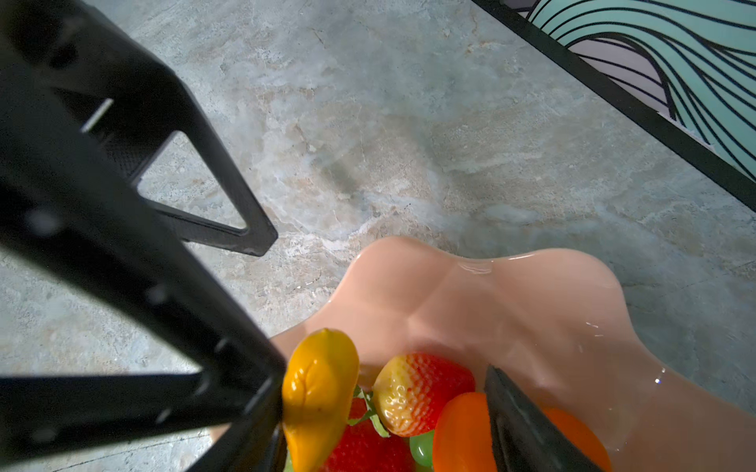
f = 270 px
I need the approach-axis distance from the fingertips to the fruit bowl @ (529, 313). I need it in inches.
The forward offset of the fruit bowl from the gripper's fingertips along the gripper's pointing direction is 2 inches.
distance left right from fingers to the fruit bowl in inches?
Centering the tool tip on the fruit bowl calls for a sideways translation of 3 inches to the right.
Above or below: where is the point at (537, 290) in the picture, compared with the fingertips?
The point at (537, 290) appears above the fingertips in the picture.
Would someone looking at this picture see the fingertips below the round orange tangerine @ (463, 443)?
No.
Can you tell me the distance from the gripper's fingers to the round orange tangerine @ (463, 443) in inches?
Measured from the fingertips, the round orange tangerine @ (463, 443) is 2 inches away.
